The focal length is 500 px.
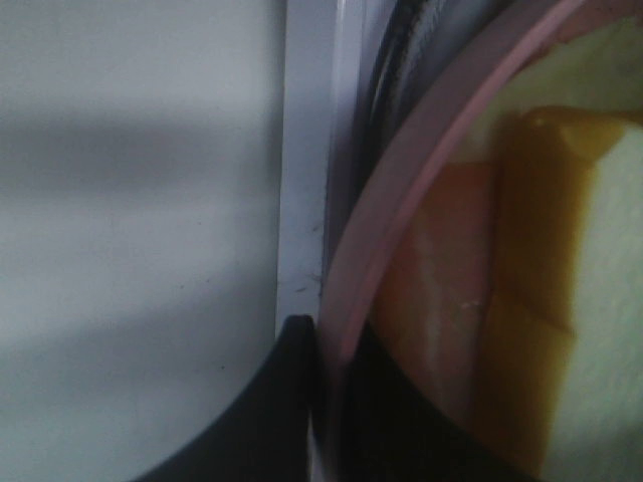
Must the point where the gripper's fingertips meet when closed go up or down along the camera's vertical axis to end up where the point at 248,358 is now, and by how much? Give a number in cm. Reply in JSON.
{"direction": "down", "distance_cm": 2.4}

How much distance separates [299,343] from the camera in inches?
3.90

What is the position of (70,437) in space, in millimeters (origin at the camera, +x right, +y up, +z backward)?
(-85, -73, -172)

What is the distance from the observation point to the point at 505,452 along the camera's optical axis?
0.399 feet

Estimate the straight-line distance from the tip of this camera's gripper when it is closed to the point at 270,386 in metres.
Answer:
0.037

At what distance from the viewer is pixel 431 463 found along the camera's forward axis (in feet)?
0.207

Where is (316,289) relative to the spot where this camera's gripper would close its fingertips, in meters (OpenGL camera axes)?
(-0.002, 0.011, -0.030)

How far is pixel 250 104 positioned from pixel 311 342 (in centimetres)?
10.1

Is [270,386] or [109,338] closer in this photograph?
[270,386]

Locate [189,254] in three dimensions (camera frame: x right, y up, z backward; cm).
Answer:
(-4.7, -1.2, -17.8)

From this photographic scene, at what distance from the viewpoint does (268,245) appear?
19.2 centimetres

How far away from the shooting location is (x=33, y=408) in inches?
6.44

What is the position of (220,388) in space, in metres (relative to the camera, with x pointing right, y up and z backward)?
(-0.040, -0.065, -0.198)

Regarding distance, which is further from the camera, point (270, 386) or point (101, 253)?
point (101, 253)

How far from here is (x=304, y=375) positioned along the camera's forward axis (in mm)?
91

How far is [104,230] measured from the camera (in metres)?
0.161

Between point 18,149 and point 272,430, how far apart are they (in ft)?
0.387

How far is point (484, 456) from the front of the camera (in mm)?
65

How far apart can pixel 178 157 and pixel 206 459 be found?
0.120 m

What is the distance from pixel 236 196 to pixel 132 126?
42mm

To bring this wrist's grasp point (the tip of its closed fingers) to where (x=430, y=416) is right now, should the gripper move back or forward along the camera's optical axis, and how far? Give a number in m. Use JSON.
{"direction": "back", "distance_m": 0.044}

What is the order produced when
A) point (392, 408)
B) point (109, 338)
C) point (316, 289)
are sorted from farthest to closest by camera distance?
point (109, 338), point (316, 289), point (392, 408)

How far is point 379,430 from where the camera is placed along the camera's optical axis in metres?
0.072

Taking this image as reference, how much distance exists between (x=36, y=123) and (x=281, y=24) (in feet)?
0.274

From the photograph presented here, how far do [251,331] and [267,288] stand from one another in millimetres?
18

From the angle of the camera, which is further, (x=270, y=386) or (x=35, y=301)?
(x=35, y=301)

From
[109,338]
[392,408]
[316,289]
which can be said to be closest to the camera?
[392,408]
